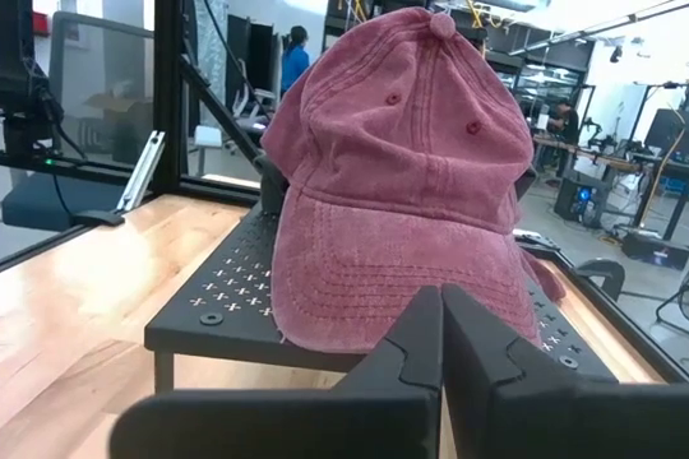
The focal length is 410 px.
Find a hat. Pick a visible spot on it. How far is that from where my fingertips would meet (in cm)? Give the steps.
Where the fingertips would meet: at (440, 303), depth: about 10.9 cm
Hat: at (397, 142), depth: about 22.7 cm
Forward = object depth - fingertip depth = 22.7 - 10.9 = 11.8 cm
Right of the fingertips: about -1.2 cm
Down from the fingertips: about -6.8 cm
Distance = sqrt(forward^2 + right^2 + down^2) = sqrt(11.8^2 + (-1.2)^2 + (-6.8)^2) = 13.7 cm
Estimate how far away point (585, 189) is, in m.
5.057
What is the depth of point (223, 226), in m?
0.639
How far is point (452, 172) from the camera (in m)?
0.212
